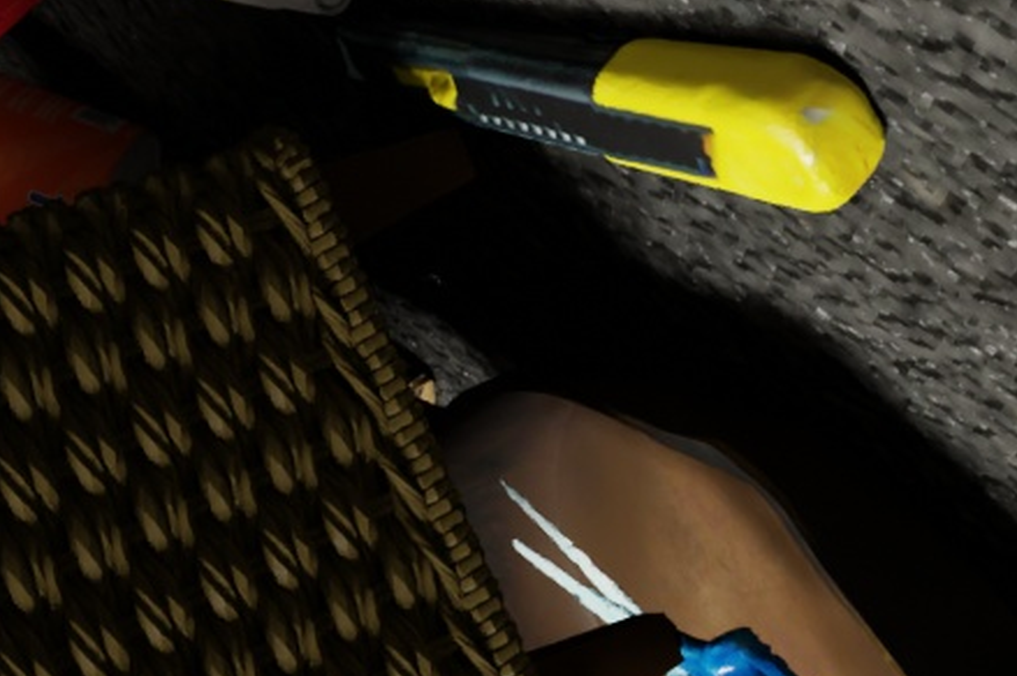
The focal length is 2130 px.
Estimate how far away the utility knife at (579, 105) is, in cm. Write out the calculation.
Opposite edges: (345, 26), (881, 160)
Physical span across the view ≈ 11.4 cm
Apparent span = sqrt((881 - 345)^2 + (160 - 26)^2) = 552 px
Distance from the camera = focal length * physical span / apparent span = 2130 * 11.4 / 552 = 44.0 cm
